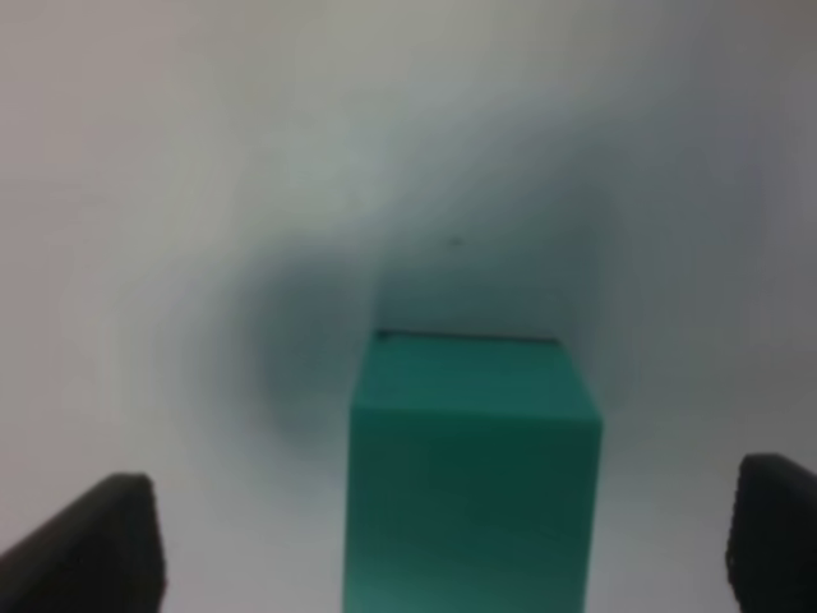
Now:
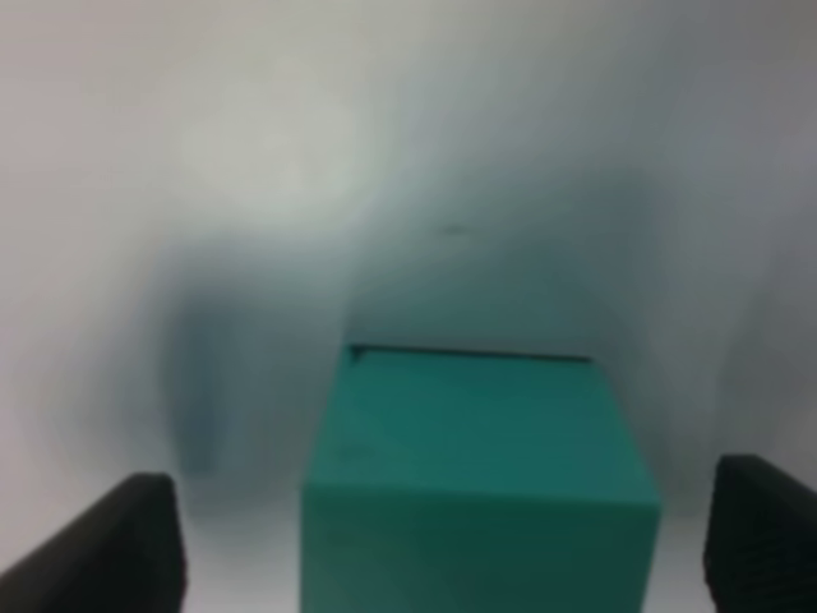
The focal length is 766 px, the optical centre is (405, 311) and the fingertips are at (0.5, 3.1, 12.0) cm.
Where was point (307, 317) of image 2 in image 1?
[345, 307]
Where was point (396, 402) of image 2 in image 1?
[410, 366]
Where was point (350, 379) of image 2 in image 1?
[378, 351]
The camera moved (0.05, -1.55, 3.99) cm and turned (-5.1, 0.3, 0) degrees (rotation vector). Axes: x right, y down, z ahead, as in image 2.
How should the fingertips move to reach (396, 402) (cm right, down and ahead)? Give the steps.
Same point in image 1: (410, 366)
Lens distortion: small
Without the rotation = (410, 366) rotated by (5.1, -0.3, 0) degrees = (406, 298)
Parallax in y = 298 - 402 = -104 px
Pixels from centre = 298 - 311 = -13 px
Depth = (focal length * move down - pixels from centre * move ahead) / parallax = (766 * (-1.55) - (-13) * 3.99) / (-104) = (-1187.3 - (-51.87)) / (-104) = -1135.43 / (-104) = 10.9 cm
Right of the camera = (x - centre x) * depth / focal length = (396 - 405) * 10.9 / 766 = -0.1 cm
Down from the camera = (y - centre y) * depth / focal length = (402 - 311) * 10.9 / 766 = 1.3 cm
Offset = (right, down, depth) - fingertips = (-0.1, 1.3, 10.9) - (0.5, 3.1, 12.0) = (-0.6, -1.8, -1.1) cm
Between the fingers? no
